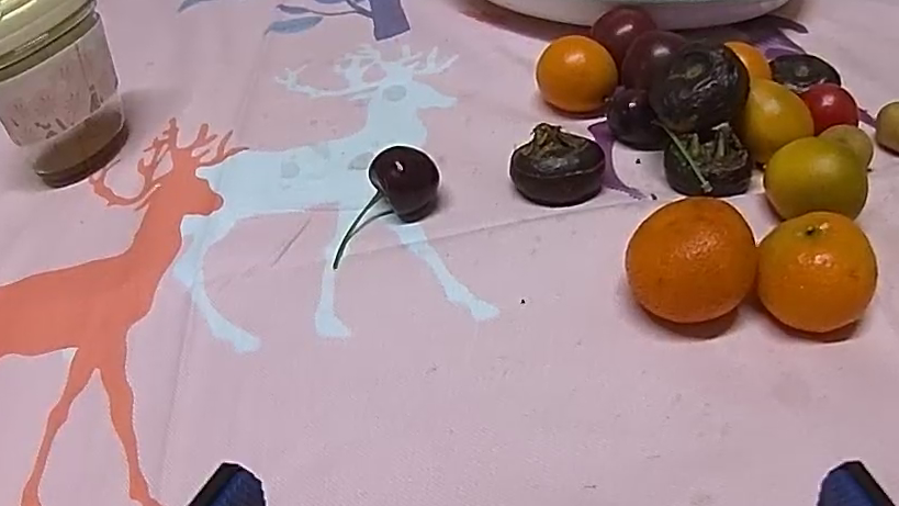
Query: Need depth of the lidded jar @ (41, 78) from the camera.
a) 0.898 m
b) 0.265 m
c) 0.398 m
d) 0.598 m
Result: b)
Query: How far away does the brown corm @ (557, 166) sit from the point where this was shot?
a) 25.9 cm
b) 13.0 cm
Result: a)
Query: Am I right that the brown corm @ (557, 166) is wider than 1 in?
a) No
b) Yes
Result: b)
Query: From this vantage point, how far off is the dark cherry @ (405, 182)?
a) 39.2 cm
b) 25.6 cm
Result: b)
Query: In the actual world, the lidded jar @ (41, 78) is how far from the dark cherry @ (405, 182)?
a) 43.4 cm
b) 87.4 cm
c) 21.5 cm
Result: c)
